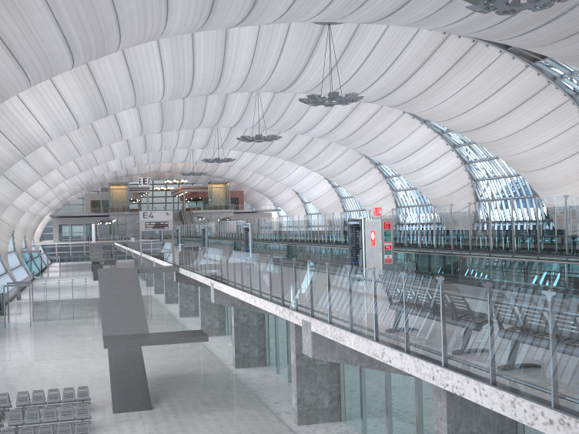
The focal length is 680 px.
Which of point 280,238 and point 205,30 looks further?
point 280,238

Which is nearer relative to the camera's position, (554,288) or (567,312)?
(567,312)

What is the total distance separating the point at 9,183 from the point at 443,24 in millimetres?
40865

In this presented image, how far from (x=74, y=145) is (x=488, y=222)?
4958cm

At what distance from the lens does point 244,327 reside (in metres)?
32.8

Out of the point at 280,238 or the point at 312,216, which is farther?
the point at 280,238

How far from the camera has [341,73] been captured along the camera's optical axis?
48.4 metres

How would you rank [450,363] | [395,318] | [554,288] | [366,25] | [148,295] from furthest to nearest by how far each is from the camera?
1. [148,295]
2. [366,25]
3. [554,288]
4. [395,318]
5. [450,363]

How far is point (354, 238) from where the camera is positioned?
19684mm

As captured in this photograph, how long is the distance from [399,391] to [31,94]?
99.6ft

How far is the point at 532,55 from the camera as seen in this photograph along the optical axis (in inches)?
1824

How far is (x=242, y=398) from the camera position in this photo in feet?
86.7

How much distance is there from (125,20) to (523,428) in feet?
69.7

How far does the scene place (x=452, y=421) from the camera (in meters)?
13.6

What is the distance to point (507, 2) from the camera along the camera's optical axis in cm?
2448

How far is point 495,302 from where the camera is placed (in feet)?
23.0

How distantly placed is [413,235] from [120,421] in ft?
39.3

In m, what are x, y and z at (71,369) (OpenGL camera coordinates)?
(-10.57, -7.43, -32.63)

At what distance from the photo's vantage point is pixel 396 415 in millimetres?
19381

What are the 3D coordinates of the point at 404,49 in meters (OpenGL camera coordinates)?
(7.66, 11.17, -46.18)

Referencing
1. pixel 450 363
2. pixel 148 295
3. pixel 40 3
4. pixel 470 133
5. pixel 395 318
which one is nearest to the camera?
pixel 450 363

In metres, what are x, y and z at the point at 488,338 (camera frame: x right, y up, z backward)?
(2.05, -1.26, -7.15)

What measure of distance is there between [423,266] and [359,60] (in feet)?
102
